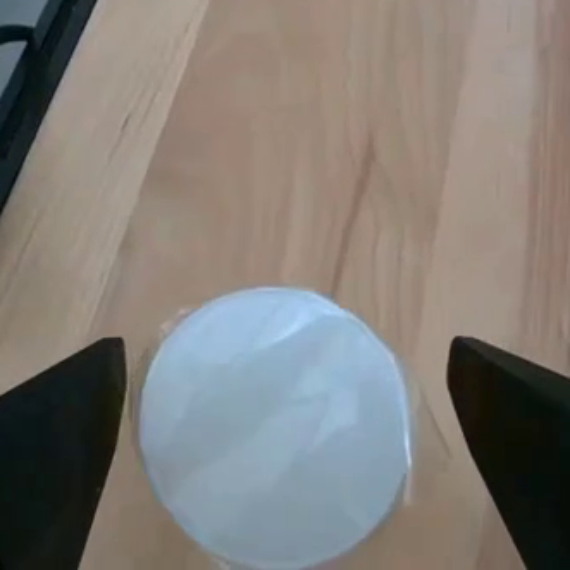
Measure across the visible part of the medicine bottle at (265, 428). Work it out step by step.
Physical span ≈ 4.3 cm
Edge pixels: (138, 428), (410, 428)
Apparent span = 410 - 138 = 272 px
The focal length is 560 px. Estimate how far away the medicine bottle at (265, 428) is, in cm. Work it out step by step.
Depth = focal length * physical span / apparent span = 560 * 4.3 / 272 = 8.9 cm
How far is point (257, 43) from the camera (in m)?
0.200
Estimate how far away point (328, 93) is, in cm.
18.9
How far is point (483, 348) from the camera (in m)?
0.098
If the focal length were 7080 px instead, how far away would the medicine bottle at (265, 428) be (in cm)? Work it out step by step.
Depth = focal length * physical span / apparent span = 7080 * 4.3 / 272 = 111.9 cm
